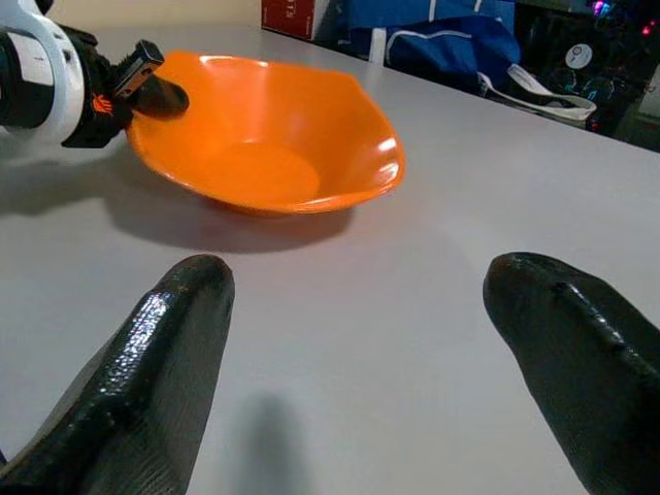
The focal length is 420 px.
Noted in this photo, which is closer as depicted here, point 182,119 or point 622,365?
point 622,365

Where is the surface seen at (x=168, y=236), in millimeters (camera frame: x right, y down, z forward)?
(-100, -4, 260)

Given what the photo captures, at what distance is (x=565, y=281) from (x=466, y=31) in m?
0.79

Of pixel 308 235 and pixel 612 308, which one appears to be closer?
pixel 612 308

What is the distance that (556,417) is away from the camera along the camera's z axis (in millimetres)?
78

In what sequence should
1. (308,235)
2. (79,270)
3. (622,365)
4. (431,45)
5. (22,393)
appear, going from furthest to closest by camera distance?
(431,45) > (308,235) > (79,270) > (22,393) > (622,365)

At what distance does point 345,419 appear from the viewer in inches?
6.81

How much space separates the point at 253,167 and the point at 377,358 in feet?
0.65

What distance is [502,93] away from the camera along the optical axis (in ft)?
2.38

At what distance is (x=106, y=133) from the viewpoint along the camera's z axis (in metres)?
0.25

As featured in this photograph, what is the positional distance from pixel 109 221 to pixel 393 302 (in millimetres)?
186

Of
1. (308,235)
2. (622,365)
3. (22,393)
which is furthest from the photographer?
(308,235)

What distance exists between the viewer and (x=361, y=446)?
0.16 m

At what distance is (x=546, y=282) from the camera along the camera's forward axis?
78mm

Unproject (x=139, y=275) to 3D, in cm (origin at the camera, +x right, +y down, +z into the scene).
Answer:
(-10.4, 1.8, 22.8)

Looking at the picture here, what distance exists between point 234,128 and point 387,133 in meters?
0.13

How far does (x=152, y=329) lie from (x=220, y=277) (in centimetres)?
2.6

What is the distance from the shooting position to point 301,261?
25.9 centimetres

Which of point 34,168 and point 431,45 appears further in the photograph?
point 431,45

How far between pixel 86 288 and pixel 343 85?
25.5 centimetres

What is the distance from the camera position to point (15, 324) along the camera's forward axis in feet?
0.63

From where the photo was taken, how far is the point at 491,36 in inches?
28.65

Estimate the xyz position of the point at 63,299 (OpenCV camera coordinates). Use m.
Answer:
(-0.132, 0.028, 0.208)
